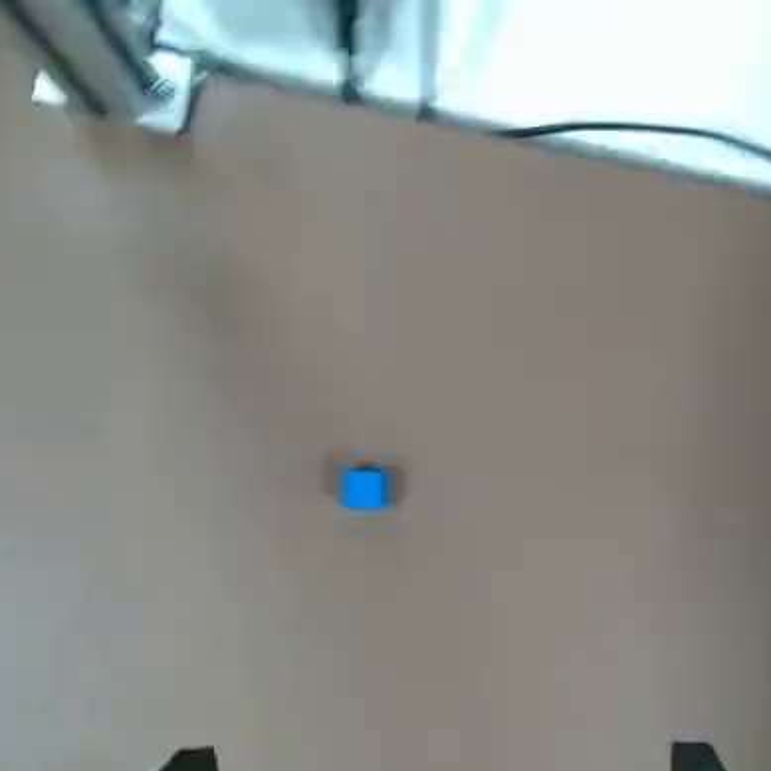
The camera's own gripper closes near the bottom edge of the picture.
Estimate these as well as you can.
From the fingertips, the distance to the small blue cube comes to 276 millimetres.
